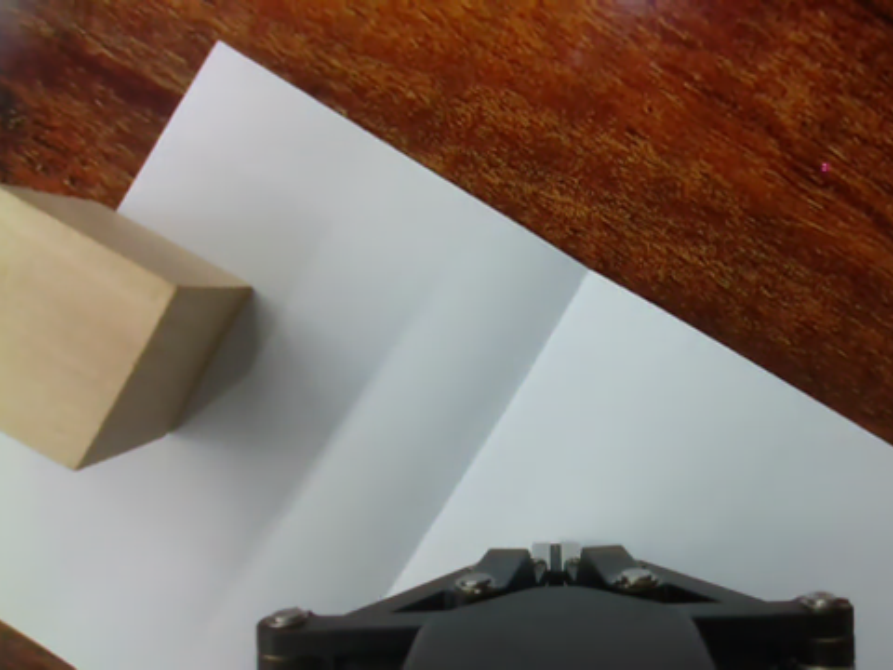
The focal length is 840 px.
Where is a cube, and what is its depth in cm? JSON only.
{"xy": [105, 309], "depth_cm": 23.3}
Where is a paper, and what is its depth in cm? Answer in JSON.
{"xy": [464, 406], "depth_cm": 29.2}
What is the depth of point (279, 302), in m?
0.291
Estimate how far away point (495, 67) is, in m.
0.290
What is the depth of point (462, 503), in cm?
29.3
